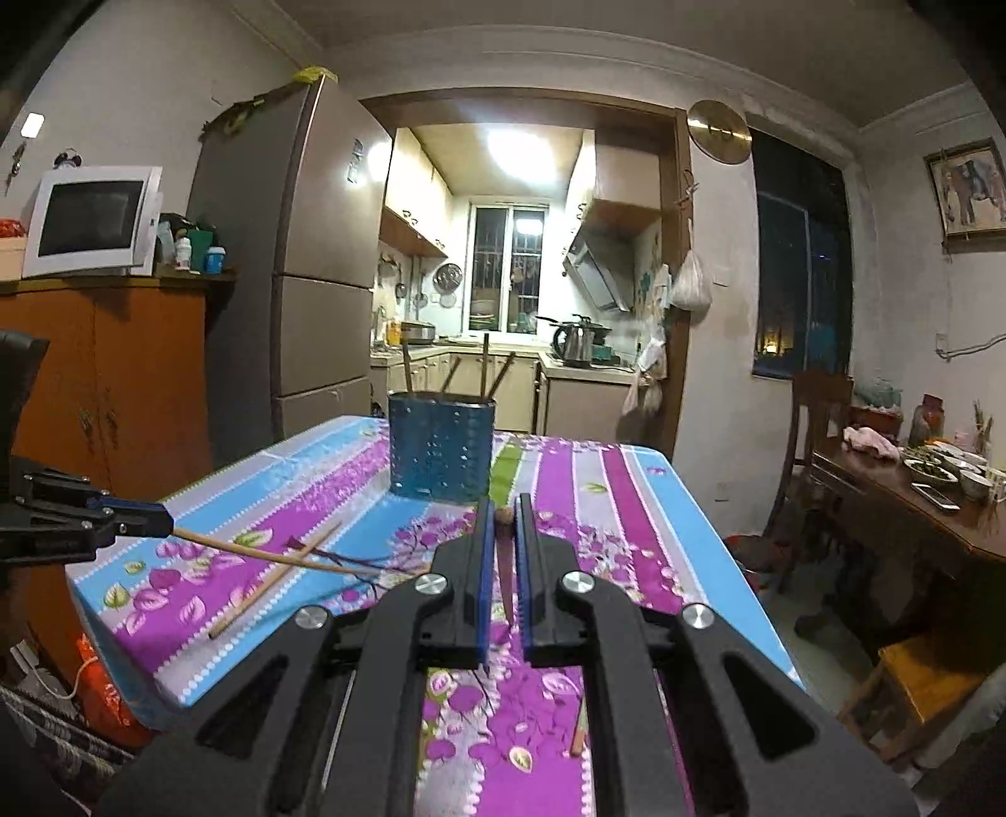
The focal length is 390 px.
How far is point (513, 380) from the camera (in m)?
3.355
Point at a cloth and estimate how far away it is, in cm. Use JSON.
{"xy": [620, 503], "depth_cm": 55.8}
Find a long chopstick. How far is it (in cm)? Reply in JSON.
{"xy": [277, 574], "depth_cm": 32.0}
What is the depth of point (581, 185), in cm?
213.1
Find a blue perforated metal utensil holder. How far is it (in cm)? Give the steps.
Location: (441, 435)
Edges: (390, 442), (491, 450)
Span in pixels = √((491 − 390)² + (450 − 442)²) = 101 px
True span ≈ 14.2 cm
Distance = focal length × true span / span in pixels = 390 × 14.2 / 101 = 54.8 cm
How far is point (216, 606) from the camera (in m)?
0.252
